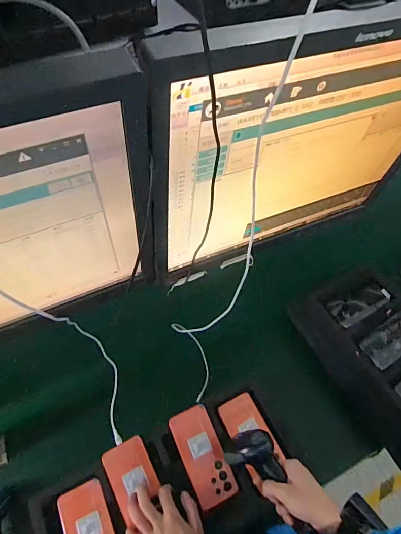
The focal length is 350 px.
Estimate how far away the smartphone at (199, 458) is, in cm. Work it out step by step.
Opposite edges: (184, 411), (222, 502)
True size across the line of sight ~ 19.1 cm
Apparent size = sqrt((222 - 184)**2 + (502 - 411)**2) = 99 px
Depth = focal length * true size / apparent size = 350 * 19.1 / 99 = 67.5 cm
